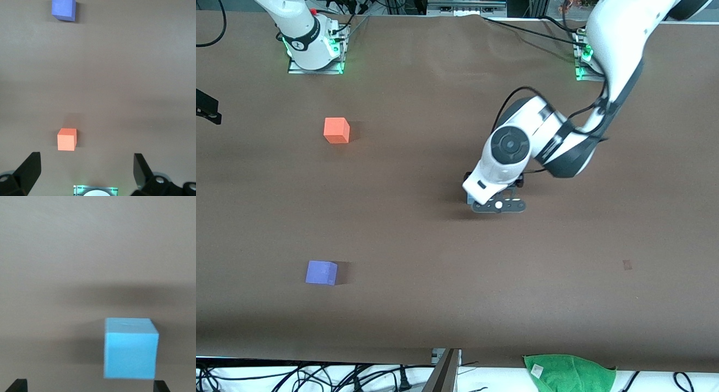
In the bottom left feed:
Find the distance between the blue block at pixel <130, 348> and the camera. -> About 0.238 m from the camera.
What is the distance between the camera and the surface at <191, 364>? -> About 0.321 m from the camera.
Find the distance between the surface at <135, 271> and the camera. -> I'd estimate 0.297 m.
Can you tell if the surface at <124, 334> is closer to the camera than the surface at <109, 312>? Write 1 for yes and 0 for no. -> 1
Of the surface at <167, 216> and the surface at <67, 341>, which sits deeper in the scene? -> The surface at <67, 341>, I'd say.
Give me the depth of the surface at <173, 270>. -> Around 0.293 m.
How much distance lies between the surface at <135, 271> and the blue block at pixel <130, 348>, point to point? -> Around 0.111 m.
